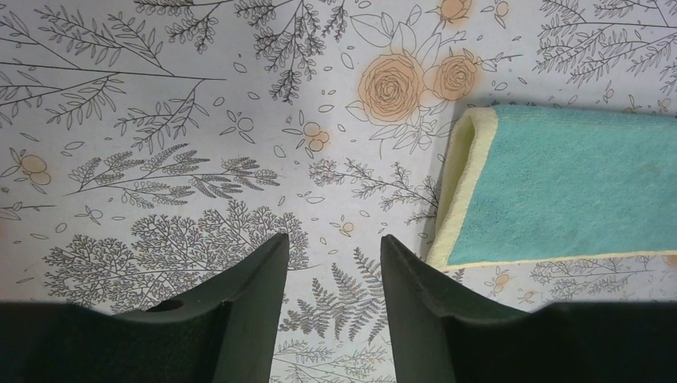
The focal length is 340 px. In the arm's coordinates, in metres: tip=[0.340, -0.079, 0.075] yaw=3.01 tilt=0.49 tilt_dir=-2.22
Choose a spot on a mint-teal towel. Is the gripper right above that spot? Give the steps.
Mint-teal towel: pixel (560, 175)
Where the gripper would land: (306, 178)
Error right in the image ≈ 0.179 m
Error up in the image ≈ -0.009 m
Image right, in the arm's axes = (cos(yaw), sin(yaw)) = (cos(3.01), sin(3.01)) = (-0.991, 0.131)
Image up, in the arm's axes = (-sin(yaw), cos(yaw)) = (-0.131, -0.991)
Move = error right × image right + error up × image up = 0.179 × (-0.991, 0.131) + (-0.009) × (-0.131, -0.991) = (-0.176, 0.032) m
Target = tip + move = (0.340, -0.079) + (-0.176, 0.032) = (0.164, -0.047) m
Distance to move = √((-0.176)² + 0.032²) = 0.179 m
Lined up (within 0.02 m)? 0.179 ≥ 0.02, so no
